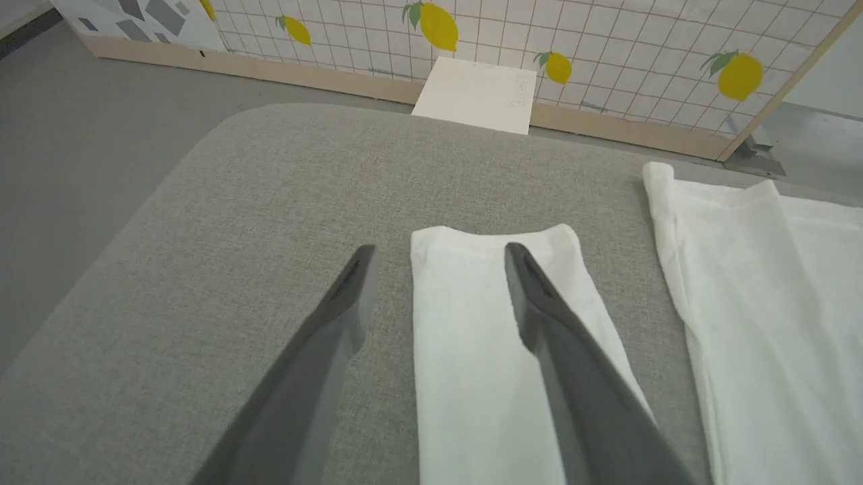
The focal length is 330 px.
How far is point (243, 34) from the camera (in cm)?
82.0
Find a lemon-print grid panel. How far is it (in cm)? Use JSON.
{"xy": [607, 47], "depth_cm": 63.2}
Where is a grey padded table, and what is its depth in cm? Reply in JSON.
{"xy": [235, 235], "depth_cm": 22.8}
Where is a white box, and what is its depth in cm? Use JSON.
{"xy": [479, 93], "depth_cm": 66.9}
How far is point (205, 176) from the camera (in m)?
0.26
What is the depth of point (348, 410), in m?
0.16
